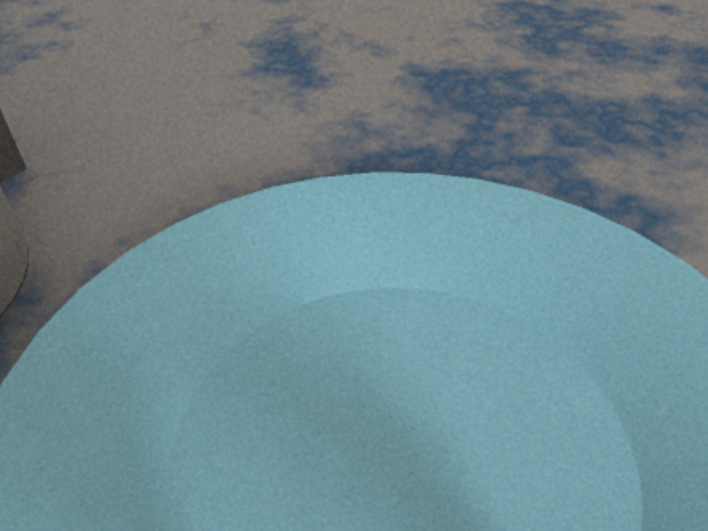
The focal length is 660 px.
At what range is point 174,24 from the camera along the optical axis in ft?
1.106

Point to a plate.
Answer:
(400, 449)

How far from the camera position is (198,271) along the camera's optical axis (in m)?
0.188

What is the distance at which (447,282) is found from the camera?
7.60 inches

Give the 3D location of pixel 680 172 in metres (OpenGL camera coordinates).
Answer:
(0.116, 0.033, -0.240)

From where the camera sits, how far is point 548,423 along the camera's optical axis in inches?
6.25

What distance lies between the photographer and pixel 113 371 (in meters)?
0.163

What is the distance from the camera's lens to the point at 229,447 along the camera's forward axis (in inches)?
6.08

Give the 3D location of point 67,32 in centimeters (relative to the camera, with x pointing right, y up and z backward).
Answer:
(-14.2, 11.5, -33.2)

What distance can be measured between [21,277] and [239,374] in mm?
78

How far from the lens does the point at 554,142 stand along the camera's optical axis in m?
0.255

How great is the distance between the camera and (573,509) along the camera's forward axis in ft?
0.467

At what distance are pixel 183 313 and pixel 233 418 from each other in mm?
35
